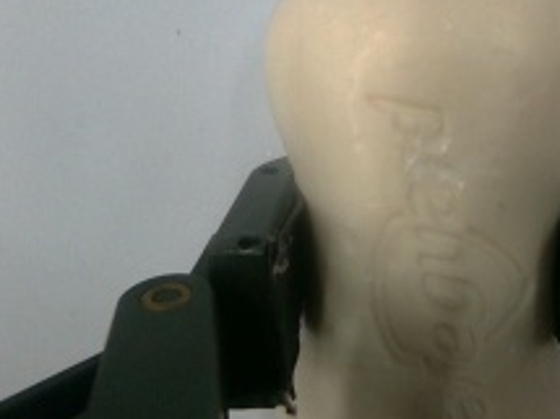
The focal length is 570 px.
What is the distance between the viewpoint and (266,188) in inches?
3.34

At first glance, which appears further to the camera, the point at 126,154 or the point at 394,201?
the point at 126,154

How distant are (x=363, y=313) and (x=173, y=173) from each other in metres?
0.060

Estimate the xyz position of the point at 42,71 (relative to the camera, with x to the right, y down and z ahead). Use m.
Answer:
(-0.046, -0.027, 0.118)

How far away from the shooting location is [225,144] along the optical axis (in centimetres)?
11.4

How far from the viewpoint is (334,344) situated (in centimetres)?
7.4

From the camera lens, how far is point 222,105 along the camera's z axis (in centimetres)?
11.2

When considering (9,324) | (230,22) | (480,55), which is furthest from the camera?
(9,324)

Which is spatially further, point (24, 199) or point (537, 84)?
point (24, 199)

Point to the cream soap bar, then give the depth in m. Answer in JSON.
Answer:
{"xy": [438, 188], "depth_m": 0.064}

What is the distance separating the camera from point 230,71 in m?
0.110

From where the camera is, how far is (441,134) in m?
0.063

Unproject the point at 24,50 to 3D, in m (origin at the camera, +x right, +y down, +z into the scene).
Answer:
(-0.049, -0.031, 0.117)

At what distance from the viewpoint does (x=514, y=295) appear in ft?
0.223

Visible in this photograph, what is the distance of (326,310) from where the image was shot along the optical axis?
0.075 m

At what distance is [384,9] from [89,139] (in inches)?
2.98
